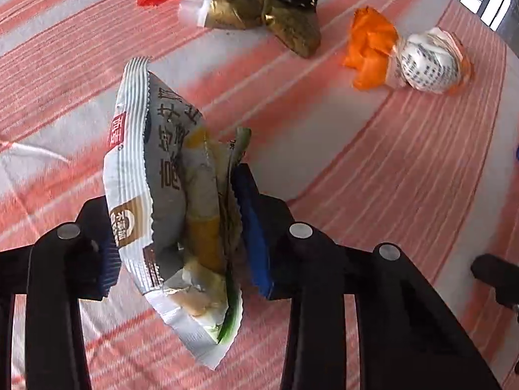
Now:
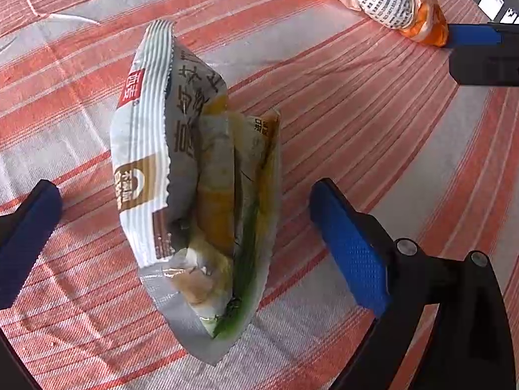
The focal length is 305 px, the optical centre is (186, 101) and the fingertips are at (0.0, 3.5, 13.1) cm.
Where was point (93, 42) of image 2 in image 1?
[65, 190]
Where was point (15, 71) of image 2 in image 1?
out of view
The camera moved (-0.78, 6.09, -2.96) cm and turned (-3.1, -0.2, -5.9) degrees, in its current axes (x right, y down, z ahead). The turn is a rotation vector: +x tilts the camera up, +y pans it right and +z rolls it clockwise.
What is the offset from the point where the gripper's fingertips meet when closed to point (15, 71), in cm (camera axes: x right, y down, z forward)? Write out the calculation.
Match in image 1: out of view, so can't triangulate
Estimated depth ≈ 14.9 cm
Right of the camera ≈ -9.4 cm
Down from the camera ≈ -1.7 cm
From the fingertips = (right, down, depth) − fingertips = (-9.4, -1.7, 14.9) − (0.0, 3.5, 13.1) = (-9.4, -5.2, 1.8) cm
Between the fingers? no
